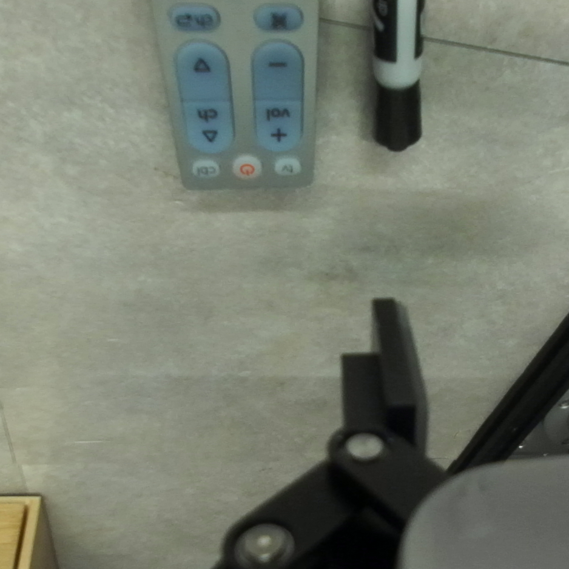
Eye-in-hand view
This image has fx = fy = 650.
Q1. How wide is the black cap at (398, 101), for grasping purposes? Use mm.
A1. Approx. 16mm.

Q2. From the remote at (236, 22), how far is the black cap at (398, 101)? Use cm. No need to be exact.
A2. Approx. 6cm.

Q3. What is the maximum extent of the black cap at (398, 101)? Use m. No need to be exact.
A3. Approx. 0.02m.

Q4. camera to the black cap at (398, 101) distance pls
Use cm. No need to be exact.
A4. Approx. 22cm.

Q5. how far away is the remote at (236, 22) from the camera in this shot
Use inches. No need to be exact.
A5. Approx. 7in.

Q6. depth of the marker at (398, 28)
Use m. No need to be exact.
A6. Approx. 0.20m.

